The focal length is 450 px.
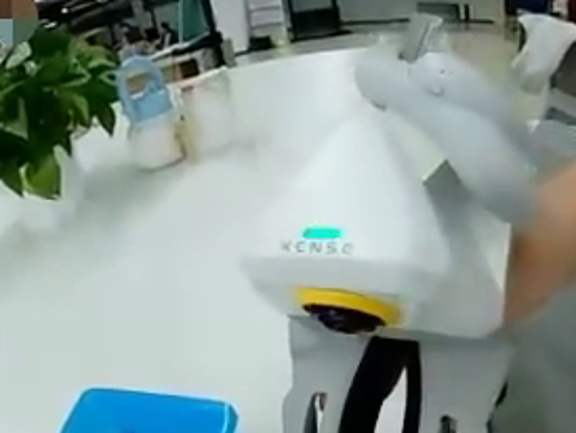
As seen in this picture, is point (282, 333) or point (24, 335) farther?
point (24, 335)

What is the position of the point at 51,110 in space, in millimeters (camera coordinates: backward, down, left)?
(-583, -181, 343)

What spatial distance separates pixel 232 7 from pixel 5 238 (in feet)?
15.83

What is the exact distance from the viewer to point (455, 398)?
130mm

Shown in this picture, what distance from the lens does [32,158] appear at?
0.59 meters

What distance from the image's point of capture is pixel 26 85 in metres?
0.56

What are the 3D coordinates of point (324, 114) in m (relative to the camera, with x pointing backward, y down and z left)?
(-0.831, -0.196, -0.064)

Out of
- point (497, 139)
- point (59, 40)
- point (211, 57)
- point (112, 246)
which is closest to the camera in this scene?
point (497, 139)

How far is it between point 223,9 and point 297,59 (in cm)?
397.2

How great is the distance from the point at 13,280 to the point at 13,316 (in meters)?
0.11

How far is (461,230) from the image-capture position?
0.10 m

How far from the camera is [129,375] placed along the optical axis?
34.3 centimetres

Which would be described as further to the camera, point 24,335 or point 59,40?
point 59,40

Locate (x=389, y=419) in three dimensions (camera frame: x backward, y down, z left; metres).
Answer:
(-0.255, 0.128, -0.065)

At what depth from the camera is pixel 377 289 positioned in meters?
0.10

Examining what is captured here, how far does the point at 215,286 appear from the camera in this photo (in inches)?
16.62

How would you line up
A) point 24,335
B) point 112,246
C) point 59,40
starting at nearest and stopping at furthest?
1. point 24,335
2. point 112,246
3. point 59,40

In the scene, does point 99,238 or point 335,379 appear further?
point 99,238

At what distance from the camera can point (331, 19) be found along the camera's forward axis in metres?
5.12

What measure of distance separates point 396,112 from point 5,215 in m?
1.01

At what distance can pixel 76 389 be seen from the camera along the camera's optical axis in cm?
34.3

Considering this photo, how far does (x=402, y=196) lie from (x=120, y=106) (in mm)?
711

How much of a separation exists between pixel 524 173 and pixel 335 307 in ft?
0.19
